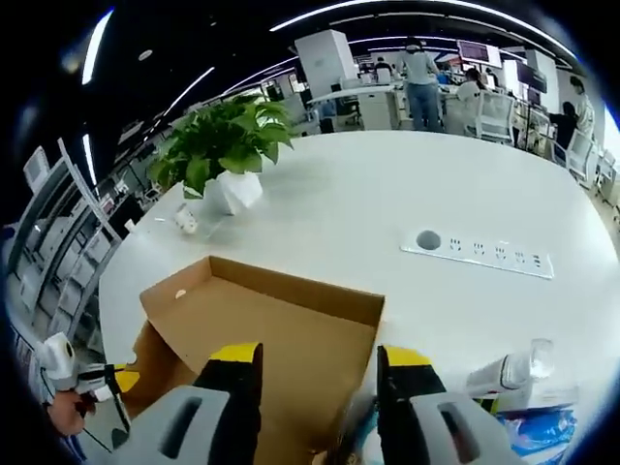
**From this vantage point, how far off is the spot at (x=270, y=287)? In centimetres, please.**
27

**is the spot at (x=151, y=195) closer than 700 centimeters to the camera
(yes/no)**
Yes

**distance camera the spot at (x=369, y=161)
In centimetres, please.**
51

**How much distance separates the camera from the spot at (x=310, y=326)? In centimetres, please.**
22

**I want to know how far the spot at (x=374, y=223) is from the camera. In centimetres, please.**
34

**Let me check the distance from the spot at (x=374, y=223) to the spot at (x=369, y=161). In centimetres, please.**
26

